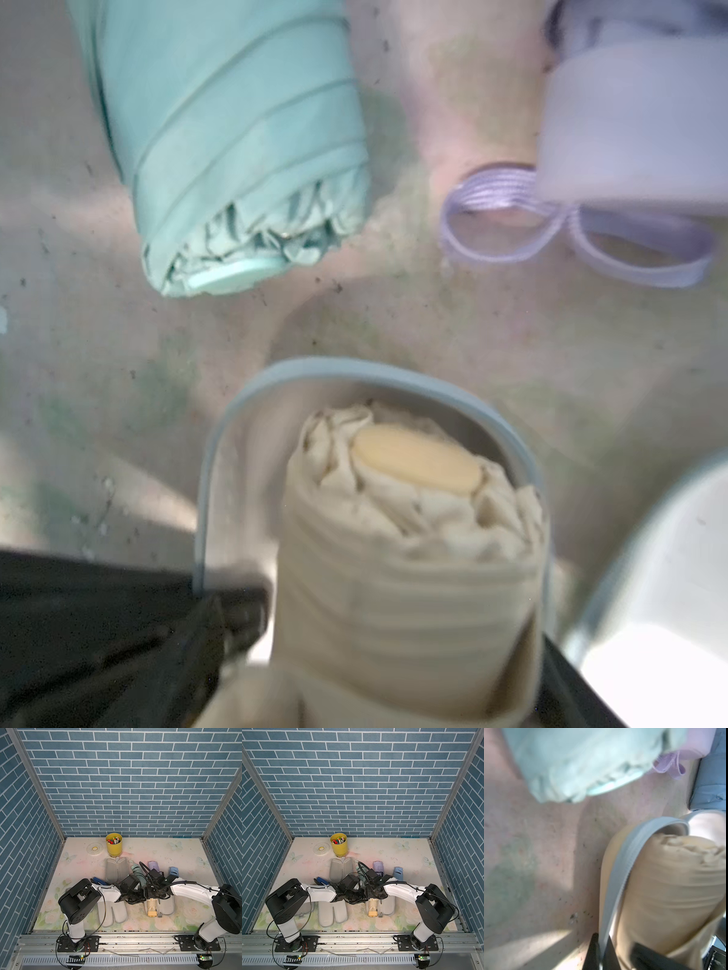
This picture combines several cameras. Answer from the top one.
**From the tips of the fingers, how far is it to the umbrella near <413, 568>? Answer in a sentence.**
The umbrella near <413, 568> sits 42 millimetres from the gripper's fingertips.

